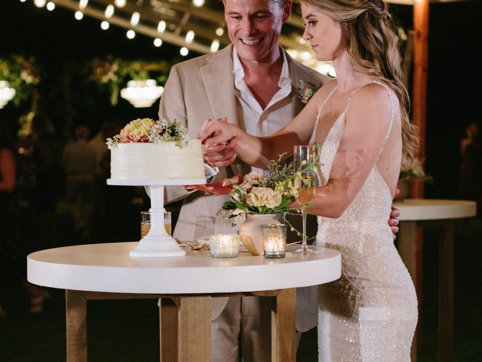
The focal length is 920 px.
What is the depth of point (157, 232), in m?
2.377
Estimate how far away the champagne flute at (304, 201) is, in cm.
254.3
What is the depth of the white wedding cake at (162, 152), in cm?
234.4
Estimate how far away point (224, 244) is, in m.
2.346
